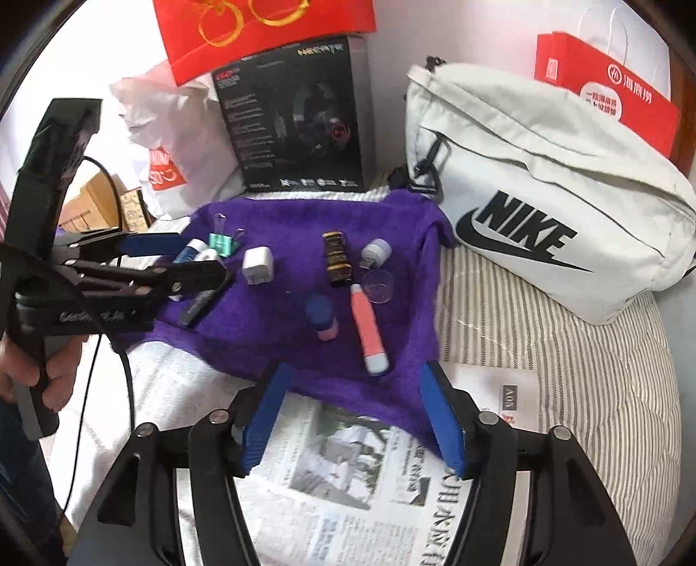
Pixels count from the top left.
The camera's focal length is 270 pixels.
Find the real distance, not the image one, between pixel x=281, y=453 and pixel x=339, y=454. About 0.044 metres
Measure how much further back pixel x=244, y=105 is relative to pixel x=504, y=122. About 0.104 metres
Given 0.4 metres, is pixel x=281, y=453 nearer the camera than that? Yes
